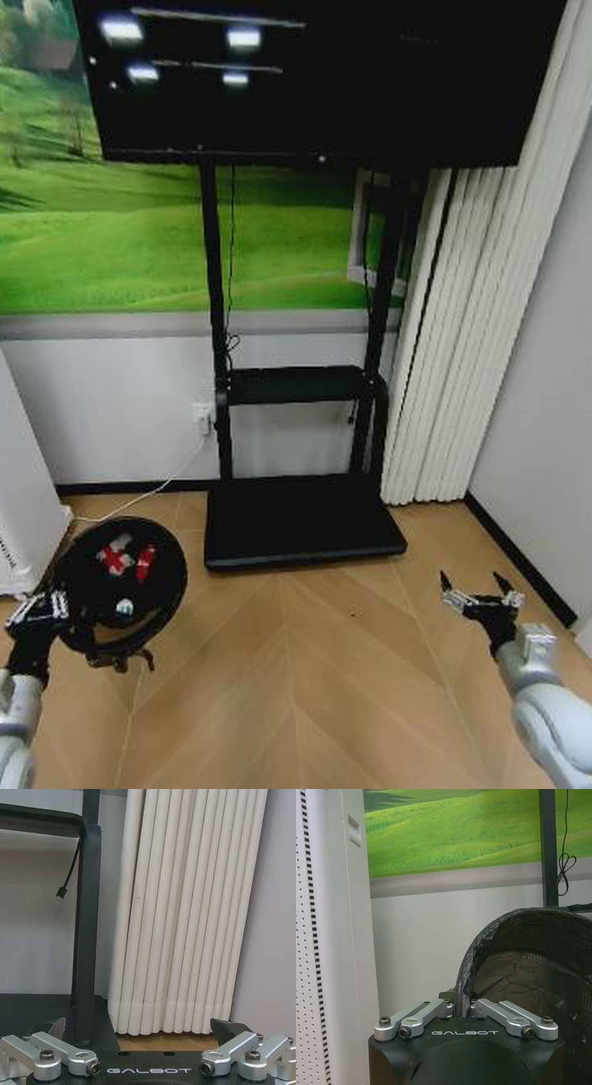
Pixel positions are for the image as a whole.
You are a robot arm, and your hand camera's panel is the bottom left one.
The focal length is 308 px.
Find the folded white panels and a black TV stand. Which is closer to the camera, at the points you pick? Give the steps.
Folded white panels: pixel (190, 896), depth ≈ 83.6 cm
Black TV stand: pixel (82, 904), depth ≈ 68.0 cm
Compare the depths: 68.0 < 83.6
Answer: black TV stand
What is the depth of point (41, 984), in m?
0.986
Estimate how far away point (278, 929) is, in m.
0.787
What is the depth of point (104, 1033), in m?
0.778
